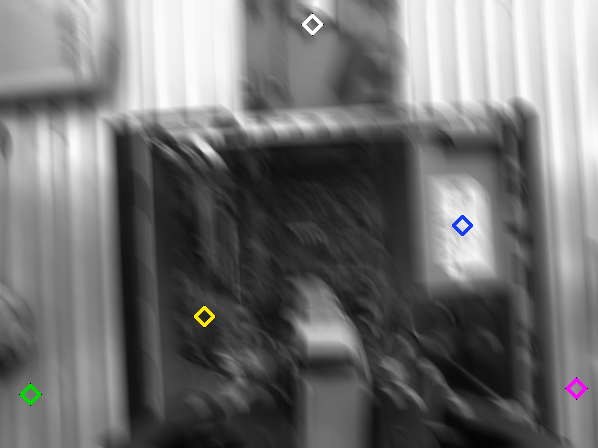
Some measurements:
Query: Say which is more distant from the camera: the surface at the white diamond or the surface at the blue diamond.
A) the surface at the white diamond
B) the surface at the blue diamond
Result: A
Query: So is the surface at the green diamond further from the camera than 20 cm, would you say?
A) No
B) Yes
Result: B
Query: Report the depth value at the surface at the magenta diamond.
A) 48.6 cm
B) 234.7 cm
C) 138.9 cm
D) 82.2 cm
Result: A
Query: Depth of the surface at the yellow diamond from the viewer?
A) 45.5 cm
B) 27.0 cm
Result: A
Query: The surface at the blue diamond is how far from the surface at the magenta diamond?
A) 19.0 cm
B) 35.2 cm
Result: B
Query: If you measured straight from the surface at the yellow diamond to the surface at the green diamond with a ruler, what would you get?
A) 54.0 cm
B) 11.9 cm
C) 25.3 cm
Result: C
